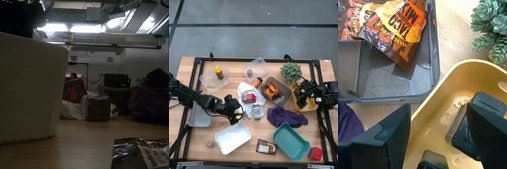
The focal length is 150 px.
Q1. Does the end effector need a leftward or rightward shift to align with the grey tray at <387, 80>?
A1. left

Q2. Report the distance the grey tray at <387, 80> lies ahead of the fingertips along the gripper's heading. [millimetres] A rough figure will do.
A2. 138

